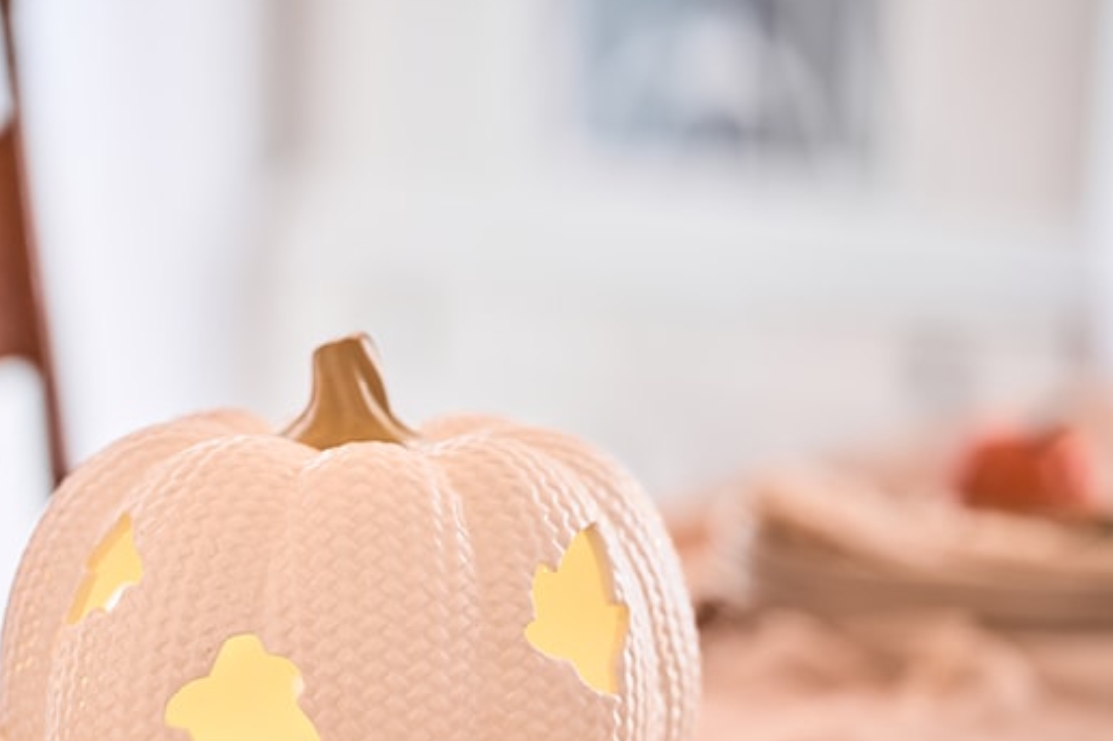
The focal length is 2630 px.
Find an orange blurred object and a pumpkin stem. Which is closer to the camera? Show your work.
Orange blurred object: at (1031, 472), depth ≈ 123.8 cm
Pumpkin stem: at (346, 400), depth ≈ 78.1 cm
Comparison: 78.1 < 123.8
Closer: pumpkin stem
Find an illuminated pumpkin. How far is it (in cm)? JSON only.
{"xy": [349, 690], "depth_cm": 71.4}
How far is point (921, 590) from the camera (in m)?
1.128
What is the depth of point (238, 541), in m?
0.724
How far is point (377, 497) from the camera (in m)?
0.726
